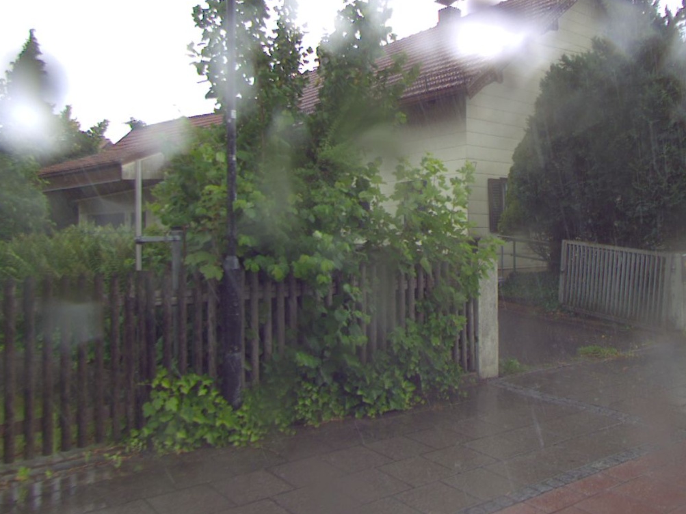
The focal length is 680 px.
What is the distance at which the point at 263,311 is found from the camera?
4860mm

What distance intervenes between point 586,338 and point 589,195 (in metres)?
2.81

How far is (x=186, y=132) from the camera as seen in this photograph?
556 centimetres

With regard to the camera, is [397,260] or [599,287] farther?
[599,287]

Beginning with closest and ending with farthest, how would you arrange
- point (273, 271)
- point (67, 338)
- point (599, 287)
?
point (273, 271) < point (67, 338) < point (599, 287)

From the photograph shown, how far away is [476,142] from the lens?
13.5m

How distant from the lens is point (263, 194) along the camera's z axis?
4731 millimetres

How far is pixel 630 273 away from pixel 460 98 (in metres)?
4.79

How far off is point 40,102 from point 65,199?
31.8 feet

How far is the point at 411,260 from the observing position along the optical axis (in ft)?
20.2

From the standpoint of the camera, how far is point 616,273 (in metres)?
11.1

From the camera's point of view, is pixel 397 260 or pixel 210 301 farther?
pixel 397 260

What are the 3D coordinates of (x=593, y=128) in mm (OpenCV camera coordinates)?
(3630, -1783, 9602)

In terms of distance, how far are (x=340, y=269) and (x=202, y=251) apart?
105cm

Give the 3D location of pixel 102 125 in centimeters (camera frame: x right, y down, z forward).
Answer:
(-1177, -624, 3361)

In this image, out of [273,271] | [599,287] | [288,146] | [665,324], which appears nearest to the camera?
[273,271]

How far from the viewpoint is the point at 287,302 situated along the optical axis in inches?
201

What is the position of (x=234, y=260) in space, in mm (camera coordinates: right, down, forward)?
(-716, 15, 4549)

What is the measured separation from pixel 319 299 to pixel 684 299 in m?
5.82

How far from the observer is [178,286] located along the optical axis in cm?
445

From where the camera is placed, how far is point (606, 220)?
1049 cm

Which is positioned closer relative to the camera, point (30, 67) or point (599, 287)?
point (599, 287)

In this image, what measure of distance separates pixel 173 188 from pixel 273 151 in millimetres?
967
